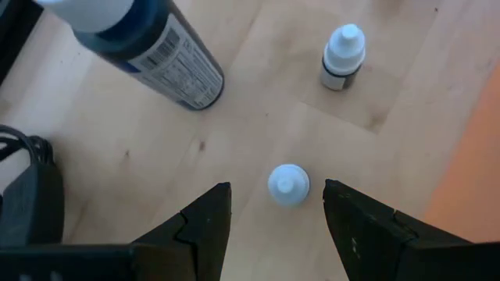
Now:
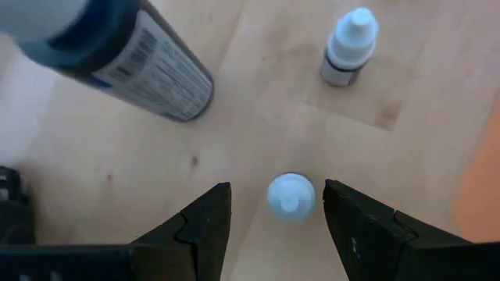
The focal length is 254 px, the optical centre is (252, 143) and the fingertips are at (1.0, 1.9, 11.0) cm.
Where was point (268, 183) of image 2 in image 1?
[266, 173]
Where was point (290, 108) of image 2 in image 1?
[290, 106]
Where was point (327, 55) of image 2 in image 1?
[323, 61]
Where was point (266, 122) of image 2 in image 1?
[268, 117]
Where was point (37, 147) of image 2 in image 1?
[67, 122]
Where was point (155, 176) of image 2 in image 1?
[166, 157]
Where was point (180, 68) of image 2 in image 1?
[197, 62]
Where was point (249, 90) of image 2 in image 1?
[255, 87]
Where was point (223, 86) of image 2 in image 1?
[232, 81]
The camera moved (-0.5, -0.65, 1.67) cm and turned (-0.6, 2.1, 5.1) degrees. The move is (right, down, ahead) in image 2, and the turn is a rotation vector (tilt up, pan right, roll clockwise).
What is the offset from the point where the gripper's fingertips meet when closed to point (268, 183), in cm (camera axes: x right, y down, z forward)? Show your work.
In image 1: (266, 173)
Lens distortion: small, but there's too little parallax to triangulate reliably
Depth by eye ≈ 12.6 cm
Right of the camera = (x − centre x) × depth ÷ focal length = (268 − 252) × 12.6 ÷ 254 = 0.8 cm
Down from the camera = (y − centre y) × depth ÷ focal length = (183 − 143) × 12.6 ÷ 254 = 2.0 cm
From the fingertips = (right, down, depth) − fingertips = (0.8, 2.0, 12.6) − (1.0, 1.9, 11.0) = (-0.2, 0.1, 1.6) cm
Between the fingers? no
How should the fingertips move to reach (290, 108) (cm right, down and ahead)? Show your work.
In image 1: (290, 106)
Lens distortion: small
Without the rotation = (290, 106) rotated by (0.6, -2.1, -5.1) degrees = (277, 101)
Parallax in x = 277 − 290 = -13 px
Pixels from centre = 277 − 252 = 25 px
Depth = (focal length × move right − pixels from centre × move ahead) ÷ parallax = (254 × (-0.5) − 25 × 1.67) ÷ (-13) = (-127 − 41.75) ÷ (-13) = -168.75 ÷ (-13) = 13.0 cm
Right of the camera = (x − centre x) × depth ÷ focal length = (290 − 252) × 13.0 ÷ 254 = 1.9 cm
Down from the camera = (y − centre y) × depth ÷ focal length = (108 − 143) × 13.0 ÷ 254 = -1.8 cm
From the fingertips = (right, down, depth) − fingertips = (1.9, -1.8, 13.0) − (1.0, 1.9, 11.0) = (0.9, -3.7, 2.0) cm
Between the fingers? no
